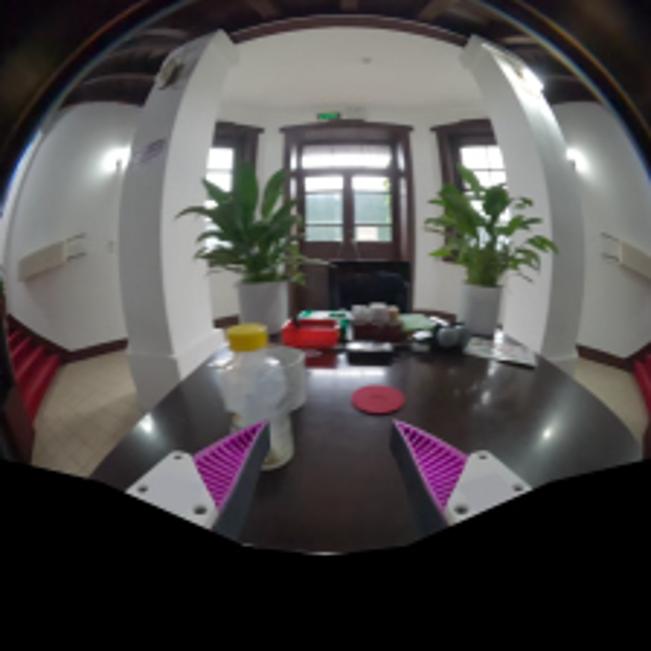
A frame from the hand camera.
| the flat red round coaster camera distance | 0.402 metres. |
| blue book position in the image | No blue book in this image. |
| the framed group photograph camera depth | Framed group photograph not found. |
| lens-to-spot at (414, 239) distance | 3.322 metres. |
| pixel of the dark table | (335, 495) |
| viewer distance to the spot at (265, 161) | 3.139 metres. |
